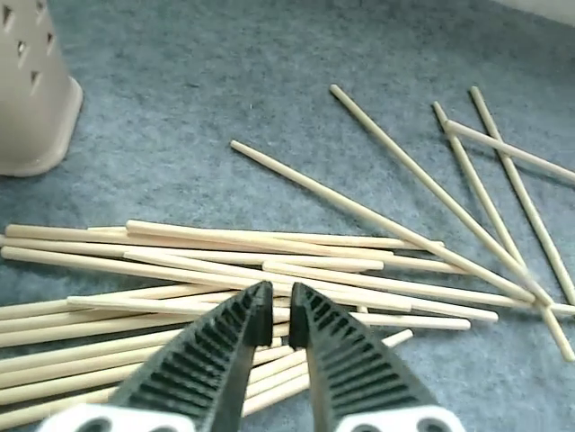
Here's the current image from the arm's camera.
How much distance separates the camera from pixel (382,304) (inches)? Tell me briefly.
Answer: Its depth is about 8.1 inches.
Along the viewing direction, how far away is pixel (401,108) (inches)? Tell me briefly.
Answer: That's 11.5 inches.
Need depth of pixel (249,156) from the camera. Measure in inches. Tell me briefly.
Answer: Approximately 9.5 inches.
